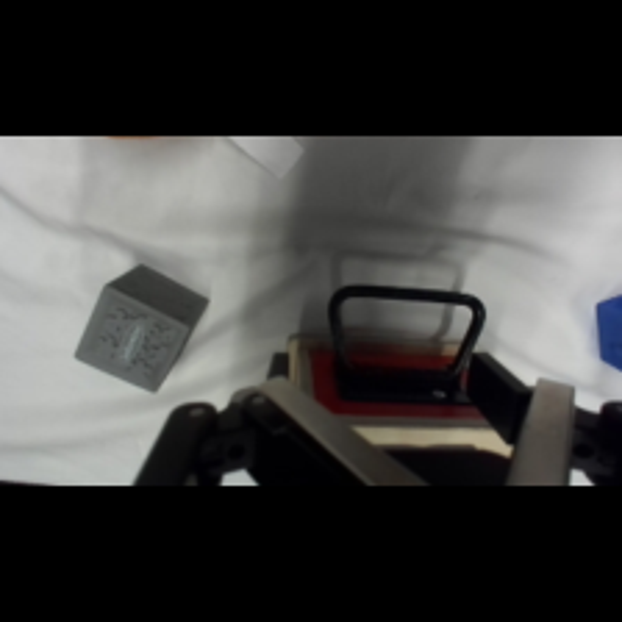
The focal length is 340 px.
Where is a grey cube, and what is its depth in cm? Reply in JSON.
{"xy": [140, 323], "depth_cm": 21.1}
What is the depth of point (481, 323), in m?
0.23
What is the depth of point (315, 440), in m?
0.09
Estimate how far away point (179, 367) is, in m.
0.28
